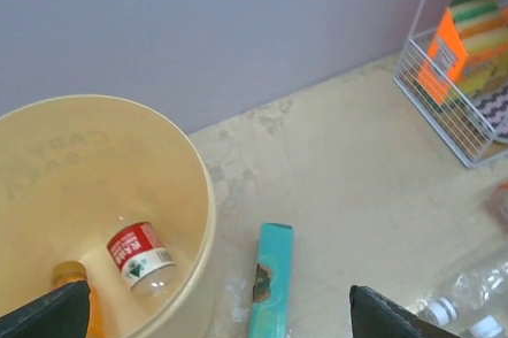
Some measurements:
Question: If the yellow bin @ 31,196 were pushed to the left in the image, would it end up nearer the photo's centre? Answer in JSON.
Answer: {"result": "no"}

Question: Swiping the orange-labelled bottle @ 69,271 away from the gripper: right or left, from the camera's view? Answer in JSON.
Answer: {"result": "left"}

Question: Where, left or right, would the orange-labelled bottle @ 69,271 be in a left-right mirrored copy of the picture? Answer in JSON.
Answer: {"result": "right"}

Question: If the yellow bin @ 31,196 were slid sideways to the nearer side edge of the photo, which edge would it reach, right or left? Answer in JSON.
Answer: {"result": "left"}

